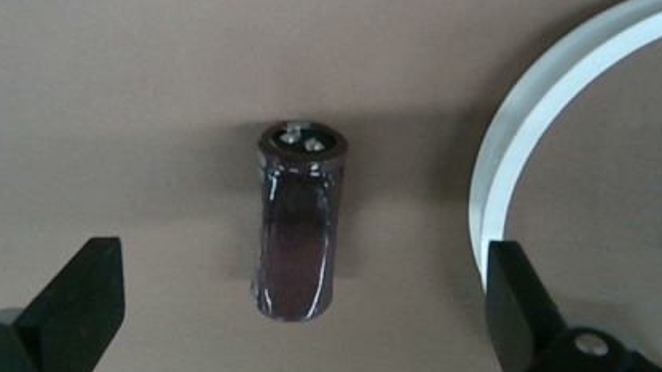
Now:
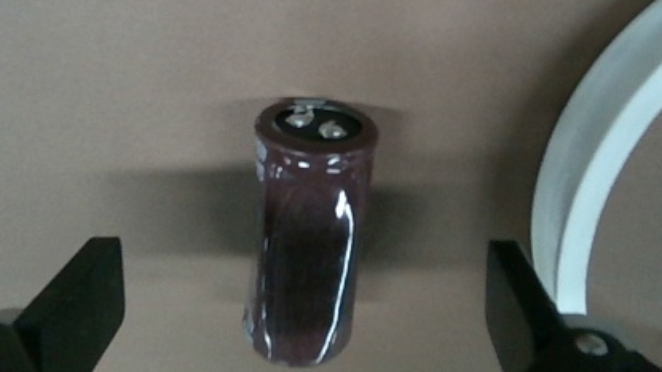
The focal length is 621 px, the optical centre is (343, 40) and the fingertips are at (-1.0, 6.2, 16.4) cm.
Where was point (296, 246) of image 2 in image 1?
[288, 230]
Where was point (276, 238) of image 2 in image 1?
[273, 225]
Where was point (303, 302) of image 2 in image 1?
[294, 273]
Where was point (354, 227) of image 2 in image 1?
[331, 215]
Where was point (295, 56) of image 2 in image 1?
[288, 90]
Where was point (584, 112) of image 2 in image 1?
[503, 120]
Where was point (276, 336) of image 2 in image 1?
[274, 297]
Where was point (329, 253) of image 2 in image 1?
[312, 235]
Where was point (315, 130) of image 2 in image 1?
[301, 145]
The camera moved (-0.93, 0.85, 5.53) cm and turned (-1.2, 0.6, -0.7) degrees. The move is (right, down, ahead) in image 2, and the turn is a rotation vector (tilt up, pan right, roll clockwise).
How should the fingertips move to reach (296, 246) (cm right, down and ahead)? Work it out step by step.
Same point in image 1: (288, 230)
Lens distortion: small
With the camera's turn undone = (288, 230) rotated by (1.2, -0.6, 0.7) degrees = (280, 215)
Parallax in y = 215 - 246 = -31 px
Pixels from centre = 215 - 40 = 175 px
Depth = (focal length · move down - pixels from centre · move ahead) / parallax = (621 · 0.85 - 175 · 5.53) / (-31) = (527.85 - 967.75) / (-31) = -439.9 / (-31) = 14.2 cm
Right of the camera = (x - centre x) · depth / focal length = (296 - 343) · 14.2 / 621 = -1.1 cm
Down from the camera = (y - centre y) · depth / focal length = (246 - 40) · 14.2 / 621 = 4.7 cm
From the fingertips = (right, down, depth) - fingertips = (-1.1, 4.7, 14.2) - (-1.0, 6.2, 16.4) = (-0.1, -1.5, -2.2) cm
Between the fingers? maybe
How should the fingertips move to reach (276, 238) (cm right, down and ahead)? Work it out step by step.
Same point in image 1: (273, 225)
Lens distortion: small
With the camera's turn undone = (273, 225) rotated by (1.2, -0.6, 0.7) degrees = (265, 210)
Parallax in y = 210 - 238 = -28 px
Pixels from centre = 210 - 40 = 170 px
Depth = (focal length · move down - pixels from centre · move ahead) / parallax = (621 · 0.85 - 170 · 5.53) / (-28) = (527.85 - 940.1) / (-28) = -412.25 / (-28) = 14.7 cm
Right of the camera = (x - centre x) · depth / focal length = (276 - 343) · 14.7 / 621 = -1.6 cm
Down from the camera = (y - centre y) · depth / focal length = (238 - 40) · 14.7 / 621 = 4.7 cm
From the fingertips = (right, down, depth) - fingertips = (-1.6, 4.7, 14.7) - (-1.0, 6.2, 16.4) = (-0.6, -1.5, -1.7) cm
Between the fingers? maybe
